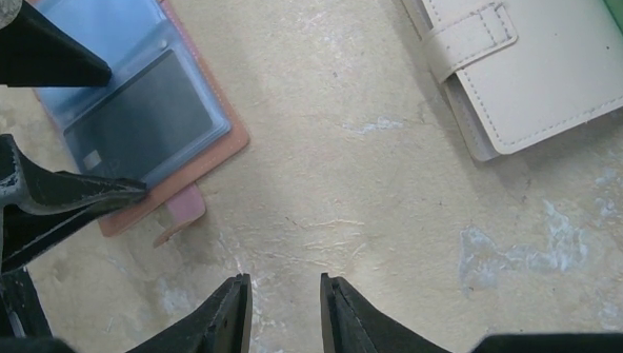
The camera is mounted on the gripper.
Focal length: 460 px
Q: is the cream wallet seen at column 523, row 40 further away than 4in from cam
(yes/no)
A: Yes
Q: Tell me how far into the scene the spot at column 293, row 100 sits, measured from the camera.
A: Around 9.7in
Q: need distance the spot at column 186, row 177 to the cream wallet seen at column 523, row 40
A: Around 7.1in
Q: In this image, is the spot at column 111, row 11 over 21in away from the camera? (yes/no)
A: No
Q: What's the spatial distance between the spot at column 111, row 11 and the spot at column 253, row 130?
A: Around 4.5in
